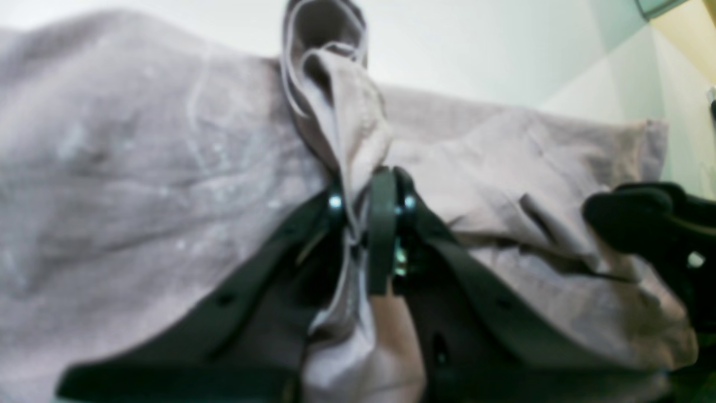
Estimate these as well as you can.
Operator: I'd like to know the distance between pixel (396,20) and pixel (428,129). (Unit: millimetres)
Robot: approx 75 mm
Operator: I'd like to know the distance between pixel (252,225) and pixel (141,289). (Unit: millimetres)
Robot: approx 42 mm
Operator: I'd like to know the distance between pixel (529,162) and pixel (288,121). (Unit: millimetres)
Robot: approx 155 mm
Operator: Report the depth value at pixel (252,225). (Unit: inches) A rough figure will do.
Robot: About 5 in.
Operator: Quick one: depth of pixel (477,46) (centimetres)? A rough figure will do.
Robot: 22 cm from the camera.
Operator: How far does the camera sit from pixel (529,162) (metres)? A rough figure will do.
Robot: Close to 0.20 m.
